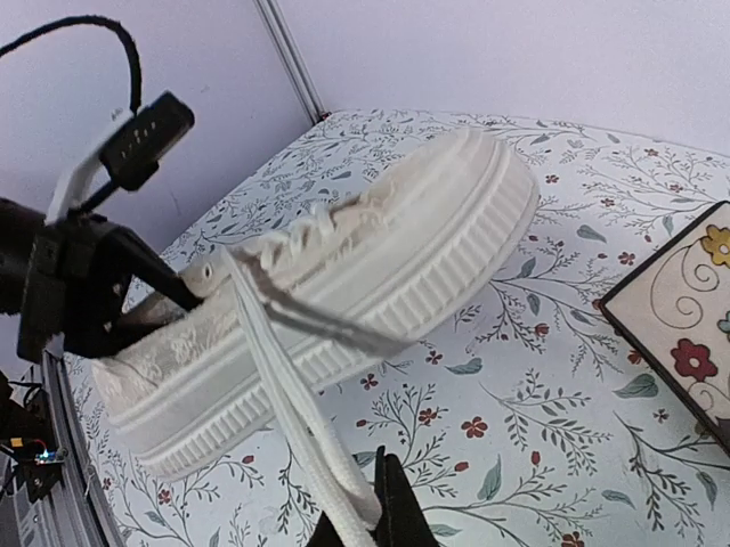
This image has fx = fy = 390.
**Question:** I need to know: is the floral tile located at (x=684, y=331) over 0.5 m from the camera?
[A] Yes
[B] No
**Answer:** [B]

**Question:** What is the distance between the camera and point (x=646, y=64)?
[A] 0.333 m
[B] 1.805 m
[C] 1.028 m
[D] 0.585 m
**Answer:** [A]

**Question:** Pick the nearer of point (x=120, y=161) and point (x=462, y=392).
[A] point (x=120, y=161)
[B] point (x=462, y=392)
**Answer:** [A]

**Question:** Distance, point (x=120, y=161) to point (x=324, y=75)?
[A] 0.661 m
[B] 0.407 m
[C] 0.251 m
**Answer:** [A]

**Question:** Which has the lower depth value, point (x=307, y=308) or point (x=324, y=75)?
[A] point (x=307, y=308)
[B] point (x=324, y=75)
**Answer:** [A]

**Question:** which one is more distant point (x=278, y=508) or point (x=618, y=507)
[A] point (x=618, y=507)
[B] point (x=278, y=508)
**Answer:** [B]

